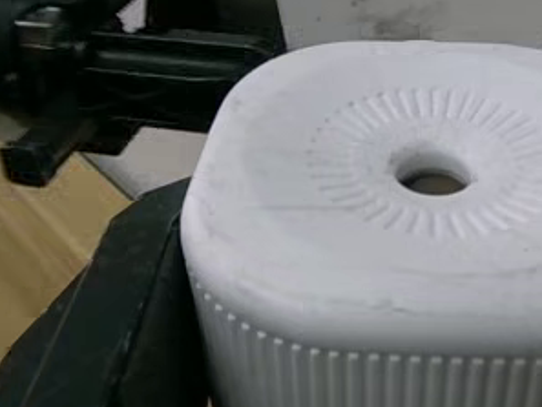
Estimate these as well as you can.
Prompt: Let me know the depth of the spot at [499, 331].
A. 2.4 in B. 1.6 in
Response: A

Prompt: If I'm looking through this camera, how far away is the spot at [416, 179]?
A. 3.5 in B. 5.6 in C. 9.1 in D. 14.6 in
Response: A

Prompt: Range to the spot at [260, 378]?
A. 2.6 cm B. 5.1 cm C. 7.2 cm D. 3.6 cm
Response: C

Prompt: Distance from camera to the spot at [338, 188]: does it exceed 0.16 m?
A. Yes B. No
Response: B

